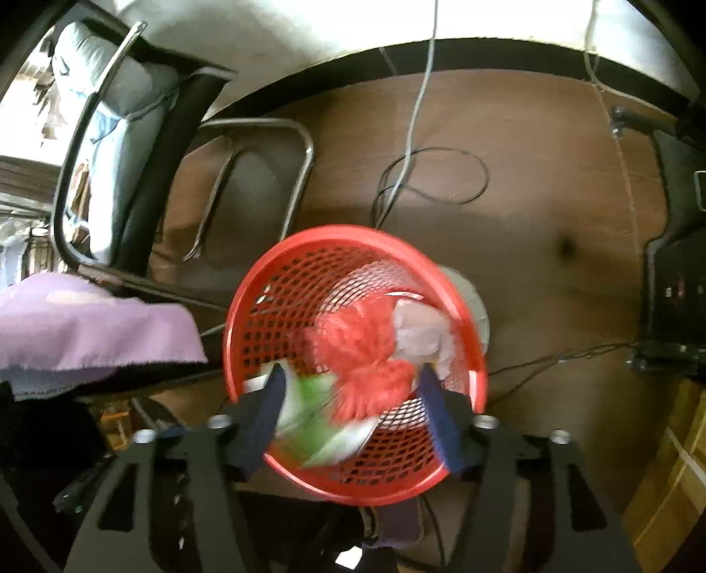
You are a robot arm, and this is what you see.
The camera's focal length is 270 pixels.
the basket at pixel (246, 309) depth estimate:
8.5 inches
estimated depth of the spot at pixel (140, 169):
11.9 inches
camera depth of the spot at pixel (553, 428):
16.6 inches
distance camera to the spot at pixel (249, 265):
31.3 inches
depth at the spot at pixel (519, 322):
18.6 inches
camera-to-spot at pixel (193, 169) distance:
39.9 inches
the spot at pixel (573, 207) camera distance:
16.2 inches
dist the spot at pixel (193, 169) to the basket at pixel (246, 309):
47.9 inches
